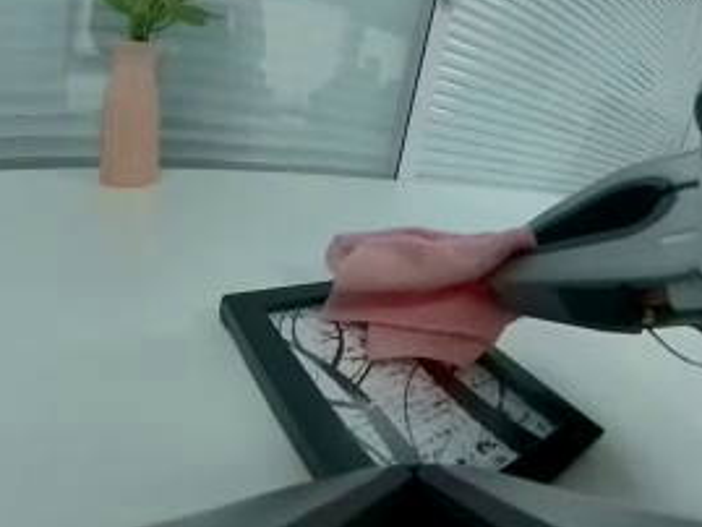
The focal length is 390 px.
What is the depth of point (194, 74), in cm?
38.1
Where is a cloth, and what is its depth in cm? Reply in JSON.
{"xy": [424, 298], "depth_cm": 17.7}
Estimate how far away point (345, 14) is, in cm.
43.8
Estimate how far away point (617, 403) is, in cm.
19.8
